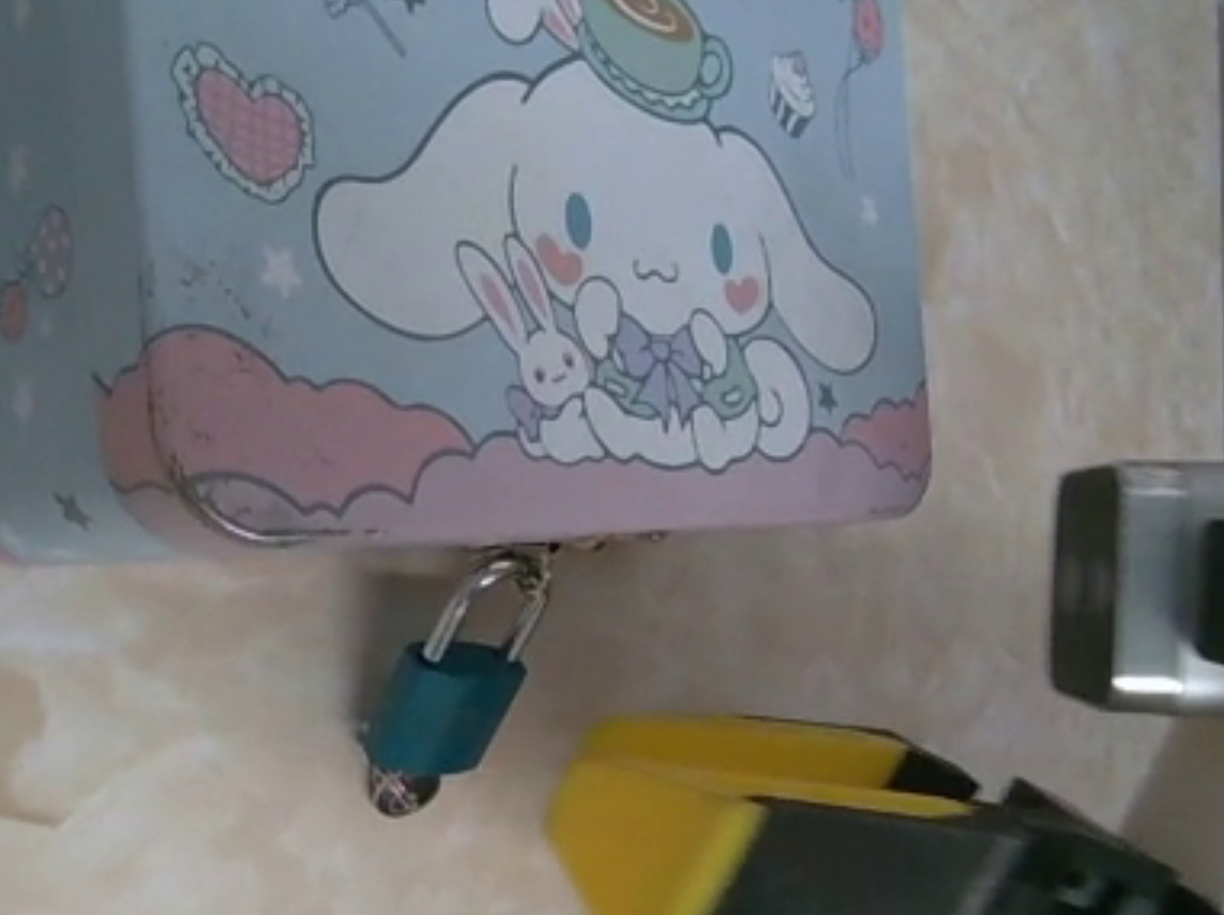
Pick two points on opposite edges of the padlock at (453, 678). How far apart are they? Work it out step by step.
Actual size ≈ 2.4 cm
Opposite edges: (401, 652), (508, 705)
Apparent size = √((508 - 401)² + (705 - 652)²) = 119 px
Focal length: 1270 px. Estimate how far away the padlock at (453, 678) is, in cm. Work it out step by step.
Depth = focal length · actual size / apparent size = 1270 · 2.4 / 119 = 25.6 cm
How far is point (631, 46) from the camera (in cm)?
19.5
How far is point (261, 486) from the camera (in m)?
0.148
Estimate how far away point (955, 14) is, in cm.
43.0
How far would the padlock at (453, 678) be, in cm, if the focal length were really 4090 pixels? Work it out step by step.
Depth = focal length · actual size / apparent size = 4090 · 2.4 / 119 = 82.5 cm
